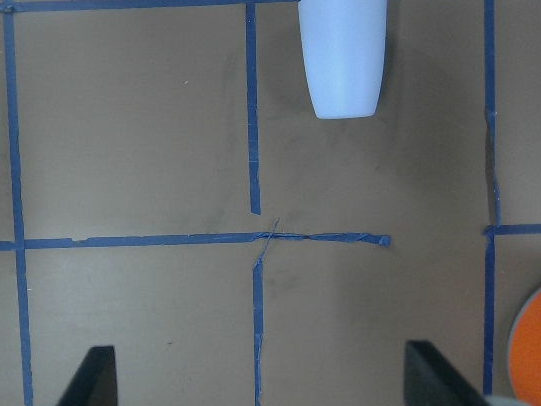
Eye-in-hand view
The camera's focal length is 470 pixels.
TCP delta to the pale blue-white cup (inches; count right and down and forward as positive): [+3.4, -6.7, +10.1]
